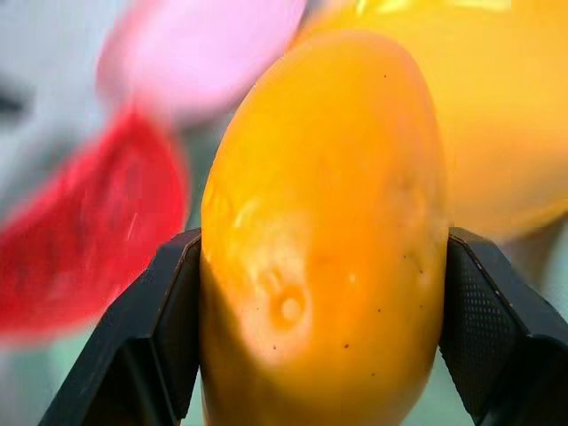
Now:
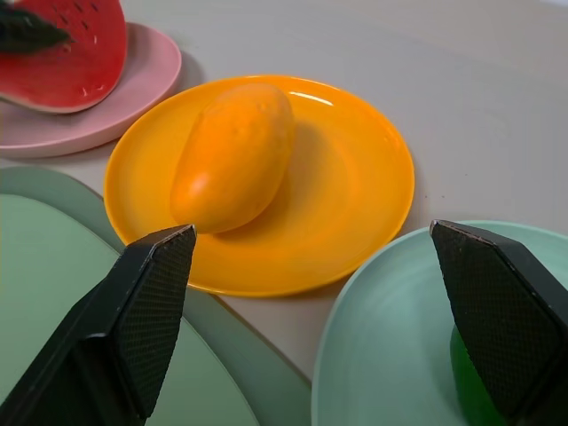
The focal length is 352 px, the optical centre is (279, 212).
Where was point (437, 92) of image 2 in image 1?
out of view
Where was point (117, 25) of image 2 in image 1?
out of view
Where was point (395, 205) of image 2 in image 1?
out of view
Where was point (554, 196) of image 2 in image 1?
out of view
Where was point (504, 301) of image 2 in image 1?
on the gripper
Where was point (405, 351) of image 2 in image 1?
out of view
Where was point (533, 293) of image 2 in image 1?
on the gripper
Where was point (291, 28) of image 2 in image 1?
out of view
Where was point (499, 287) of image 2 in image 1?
on the gripper
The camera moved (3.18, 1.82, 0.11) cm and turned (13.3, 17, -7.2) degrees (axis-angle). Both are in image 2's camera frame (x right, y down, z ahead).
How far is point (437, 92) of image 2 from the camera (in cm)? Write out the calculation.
Match in image 1: out of view, so can't triangulate
Depth: about 31.1 cm
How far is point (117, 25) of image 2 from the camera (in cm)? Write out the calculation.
Match in image 1: out of view, so can't triangulate
Depth: about 30.1 cm
